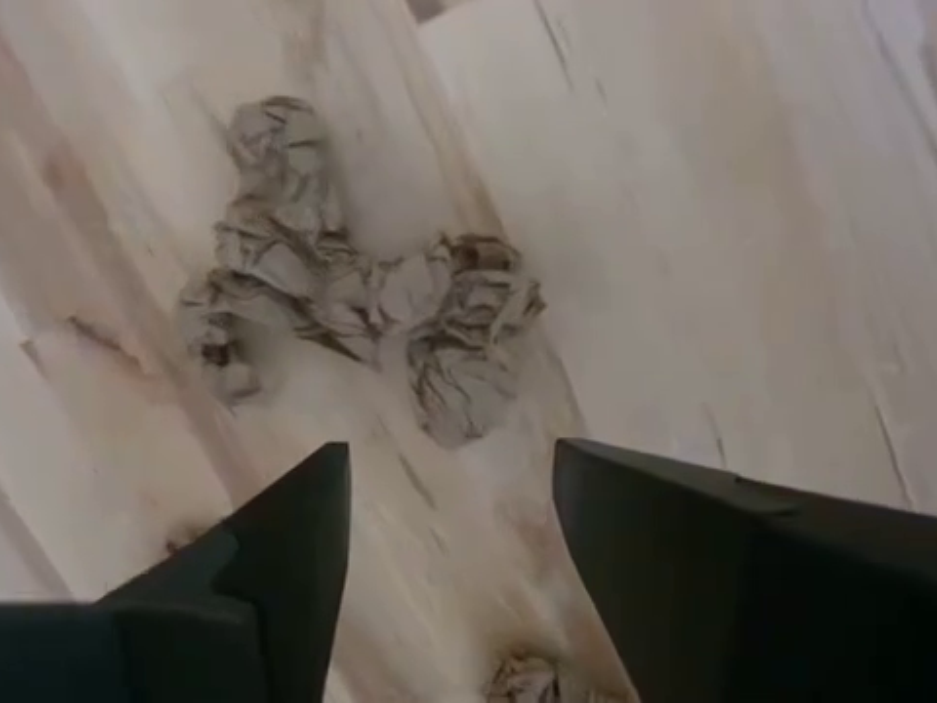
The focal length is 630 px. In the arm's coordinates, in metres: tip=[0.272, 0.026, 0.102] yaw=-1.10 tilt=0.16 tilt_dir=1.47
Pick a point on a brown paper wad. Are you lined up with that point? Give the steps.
Brown paper wad: pixel (358, 295)
Spot straight below the gripper: (467, 325)
Offset right in the picture ≈ -0.036 m
Offset up in the picture ≈ 0.009 m
Picture right, in the arm's axes = (cos(yaw), sin(yaw)) = (cos(-1.10), sin(-1.10)) = (0.454, -0.891)
Picture up, in the arm's axes = (-sin(yaw), cos(yaw)) = (0.891, 0.454)
Move = offset right · picture right + offset up · picture up = -0.036 · (0.454, -0.891) + 0.009 · (0.891, 0.454) = (-0.008, 0.036) m
Goal = tip + move = (0.272, 0.026) + (-0.008, 0.036) = (0.264, 0.062) m
Length of the move = √((-0.008)² + 0.036²) = 0.037 m
Lined up (within 0.02 m)? 0.037 ≥ 0.02, so no
